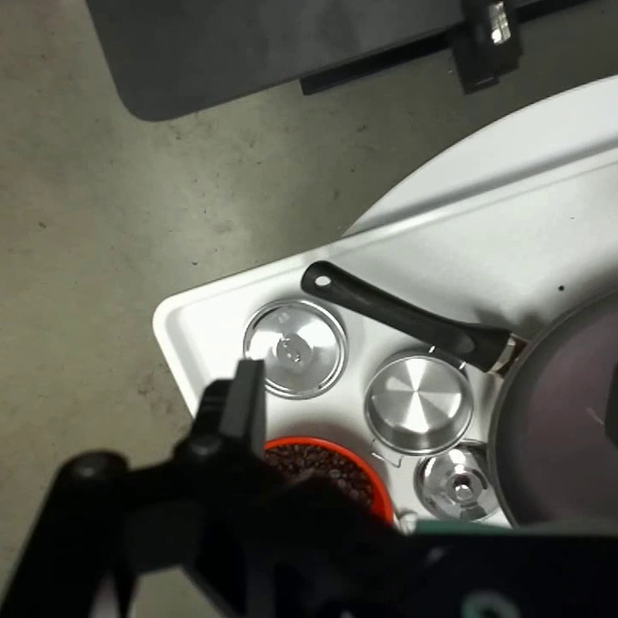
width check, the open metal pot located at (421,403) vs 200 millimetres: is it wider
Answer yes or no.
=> No
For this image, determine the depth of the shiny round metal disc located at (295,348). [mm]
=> 585 millimetres
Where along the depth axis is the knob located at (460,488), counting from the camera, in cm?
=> 61.4 centimetres
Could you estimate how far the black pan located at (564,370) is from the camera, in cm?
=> 57.6 centimetres
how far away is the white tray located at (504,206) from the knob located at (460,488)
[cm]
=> 27.4 centimetres
